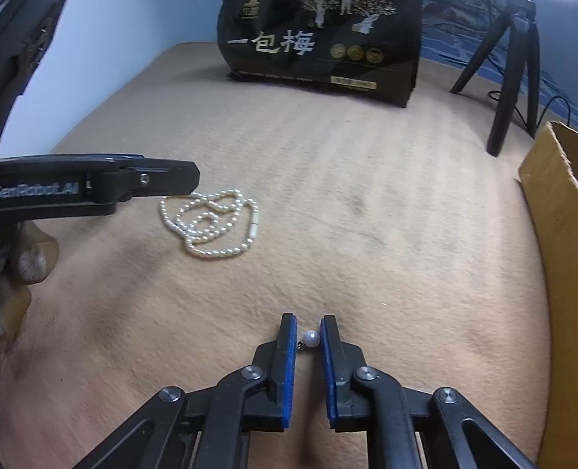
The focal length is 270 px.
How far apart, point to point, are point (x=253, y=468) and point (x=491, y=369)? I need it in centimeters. 12.6 cm
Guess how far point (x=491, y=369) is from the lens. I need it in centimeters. 9.3 cm
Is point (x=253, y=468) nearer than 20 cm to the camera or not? Yep
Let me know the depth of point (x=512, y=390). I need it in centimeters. 8.3 cm
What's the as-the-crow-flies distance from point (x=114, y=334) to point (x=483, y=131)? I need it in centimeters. 36.3 cm
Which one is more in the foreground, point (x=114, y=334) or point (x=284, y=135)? Point (x=114, y=334)
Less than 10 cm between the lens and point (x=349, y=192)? Nope
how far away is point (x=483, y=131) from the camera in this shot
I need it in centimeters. 20.9 cm
